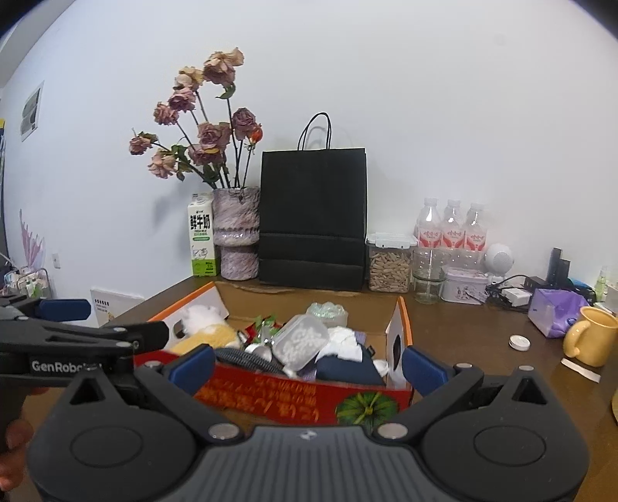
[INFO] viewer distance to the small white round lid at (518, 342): 15 in
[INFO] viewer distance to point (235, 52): 16 in
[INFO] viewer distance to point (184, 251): 36 in
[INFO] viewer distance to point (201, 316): 15 in
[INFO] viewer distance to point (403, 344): 13 in
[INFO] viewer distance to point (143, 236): 37 in
